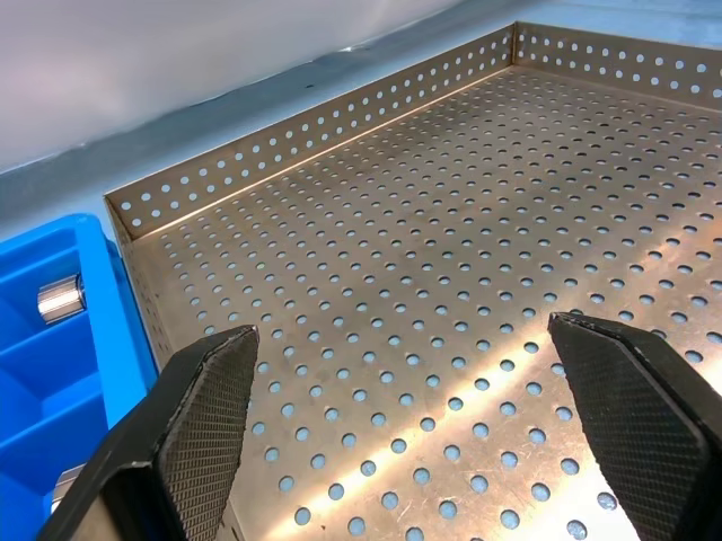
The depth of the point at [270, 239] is 0.298 meters.
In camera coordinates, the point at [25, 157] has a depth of 0.434 meters.
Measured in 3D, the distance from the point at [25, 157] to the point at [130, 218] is 0.213 meters.
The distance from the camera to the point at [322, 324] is 0.239 meters.
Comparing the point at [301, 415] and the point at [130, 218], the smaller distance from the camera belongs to the point at [301, 415].
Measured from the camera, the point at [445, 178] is 0.313 meters away.
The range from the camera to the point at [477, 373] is 0.202 meters.
